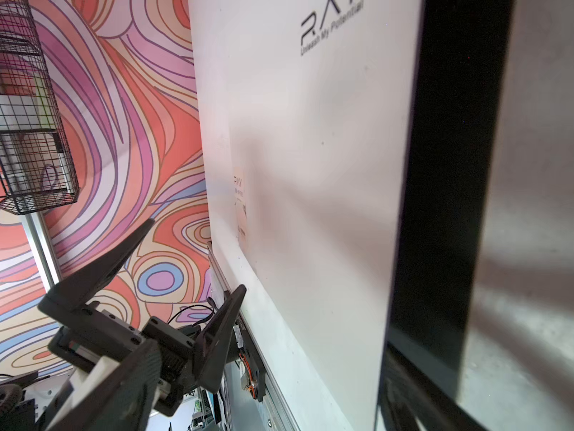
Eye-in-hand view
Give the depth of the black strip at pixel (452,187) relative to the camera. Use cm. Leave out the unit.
9.7

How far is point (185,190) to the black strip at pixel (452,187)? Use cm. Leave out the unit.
62.0

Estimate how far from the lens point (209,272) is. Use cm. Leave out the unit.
71.2

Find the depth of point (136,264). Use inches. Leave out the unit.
23.8

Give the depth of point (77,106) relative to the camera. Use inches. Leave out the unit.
18.5

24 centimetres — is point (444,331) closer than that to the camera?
Yes.

